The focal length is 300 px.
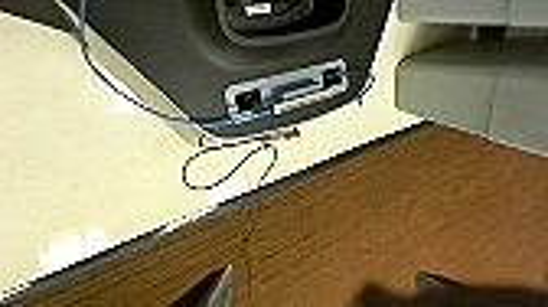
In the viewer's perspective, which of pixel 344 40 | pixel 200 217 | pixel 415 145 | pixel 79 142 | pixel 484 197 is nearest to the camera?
pixel 344 40

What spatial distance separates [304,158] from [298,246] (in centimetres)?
35.2

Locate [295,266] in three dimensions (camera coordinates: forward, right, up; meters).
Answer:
(1.130, 0.082, -0.431)

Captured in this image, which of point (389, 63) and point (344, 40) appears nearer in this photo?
point (344, 40)

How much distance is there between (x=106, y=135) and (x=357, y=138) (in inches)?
31.79

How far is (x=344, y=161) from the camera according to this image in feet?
3.577

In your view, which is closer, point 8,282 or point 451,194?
point 8,282

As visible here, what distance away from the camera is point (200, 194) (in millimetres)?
848

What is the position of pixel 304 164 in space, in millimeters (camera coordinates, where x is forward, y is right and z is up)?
(1000, 105, -39)

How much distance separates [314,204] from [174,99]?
2.605ft

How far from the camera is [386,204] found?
4.293ft

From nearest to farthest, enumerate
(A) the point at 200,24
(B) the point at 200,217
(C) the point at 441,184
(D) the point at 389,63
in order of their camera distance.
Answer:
(A) the point at 200,24
(B) the point at 200,217
(D) the point at 389,63
(C) the point at 441,184

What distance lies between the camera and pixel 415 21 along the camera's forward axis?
94.7 centimetres

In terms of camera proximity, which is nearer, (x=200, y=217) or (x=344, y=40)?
(x=344, y=40)

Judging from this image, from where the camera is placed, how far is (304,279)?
46.82 inches

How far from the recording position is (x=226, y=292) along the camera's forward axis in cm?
12.0

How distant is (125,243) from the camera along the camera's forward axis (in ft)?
2.550

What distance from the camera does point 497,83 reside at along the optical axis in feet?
2.627

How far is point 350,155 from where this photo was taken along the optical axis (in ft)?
3.612

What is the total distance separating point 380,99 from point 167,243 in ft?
2.825

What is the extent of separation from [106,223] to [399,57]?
3.489ft

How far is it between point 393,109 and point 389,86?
10.0cm

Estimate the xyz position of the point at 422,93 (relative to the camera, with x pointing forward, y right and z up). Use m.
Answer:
(1.011, 0.509, 0.207)
